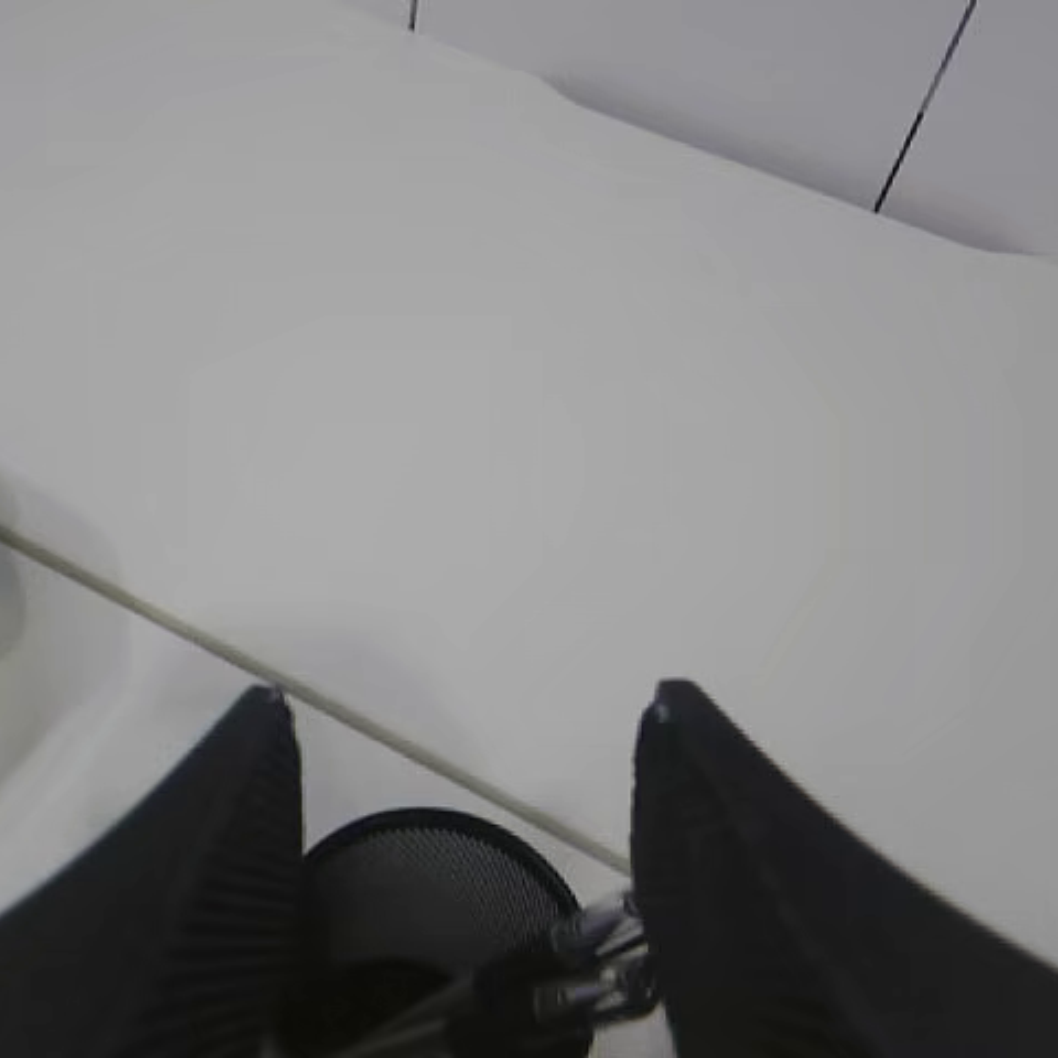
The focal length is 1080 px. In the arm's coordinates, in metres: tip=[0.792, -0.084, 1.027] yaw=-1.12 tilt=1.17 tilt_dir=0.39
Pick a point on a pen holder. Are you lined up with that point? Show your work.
Pen holder: pixel (428, 884)
Where the gripper would land if lowered straight down: below the picture
Gap right in the picture ≈ 0.022 m
Gap up in the picture ≈ 0.063 m
Picture right, in the arm's axes = (cos(yaw), sin(yaw)) = (cos(-1.12), sin(-1.12)) = (0.436, -0.900)
Picture up, in the arm's axes = (-sin(yaw), cos(yaw)) = (0.900, 0.436)
Move = gap right * picture right + gap up * picture up = 0.022 * (0.436, -0.900) + 0.063 * (0.900, 0.436) = (0.066, 0.008) m
Goal = tip + move = (0.792, -0.084) + (0.066, 0.008) = (0.858, -0.076) m
Distance to move = sqrt(0.066^2 + 0.008^2) = 0.066 m
Lined up (within 0.02 m)? 0.066 >= 0.02, so no
